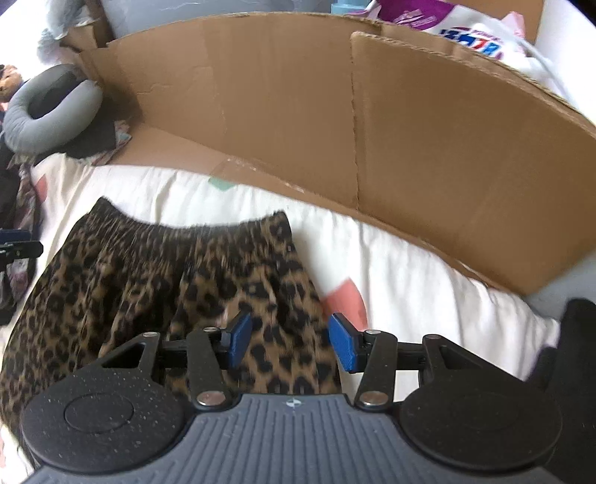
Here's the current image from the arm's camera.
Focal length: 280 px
Prompt: I need the actual distance from the spot at pixel (333, 365) to the spot at pixel (402, 328), not the on-screen one. A rough figure will do.
Response: Roughly 69 millimetres.

Prompt: I need the actual distance from the spot at pixel (281, 128) to the spot at pixel (236, 66), not the on-screen one. A rough figure will do.
Response: Roughly 87 millimetres.

Prompt: I need the actual distance from the spot at pixel (392, 328) to the spot at pixel (529, 220), not the on-screen one. A rough figure will do.
Response: Roughly 149 millimetres.

Prompt: what depth is the spot at pixel (145, 283) at
A rough figure will do.
Response: Roughly 243 millimetres.

Prompt: What is the distance between the camera and the spot at pixel (236, 66)? A rough figure will do.
Response: Roughly 235 millimetres.

